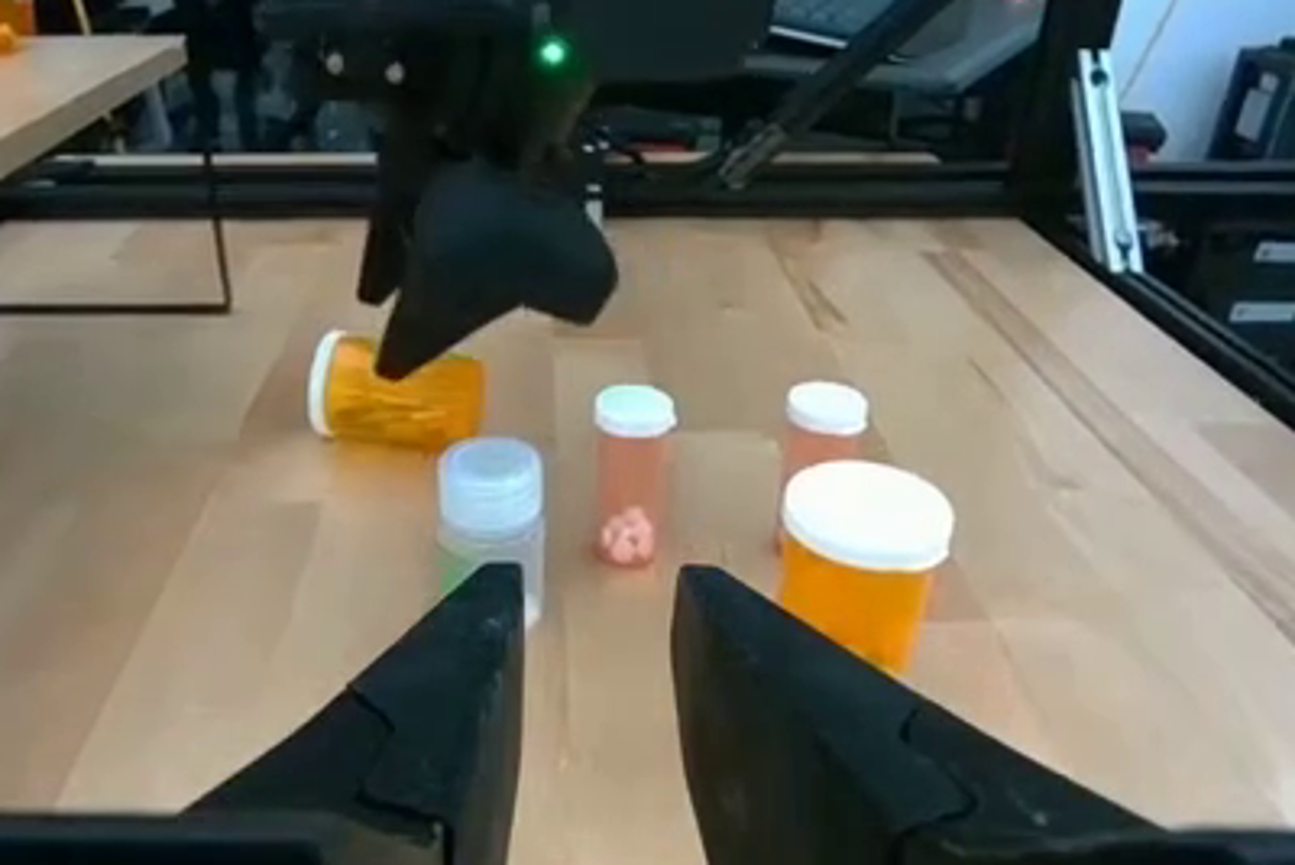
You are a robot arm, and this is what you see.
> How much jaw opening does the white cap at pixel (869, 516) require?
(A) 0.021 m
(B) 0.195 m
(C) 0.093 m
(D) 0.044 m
(D) 0.044 m
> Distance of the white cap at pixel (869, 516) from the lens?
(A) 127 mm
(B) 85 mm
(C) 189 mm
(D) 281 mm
(D) 281 mm
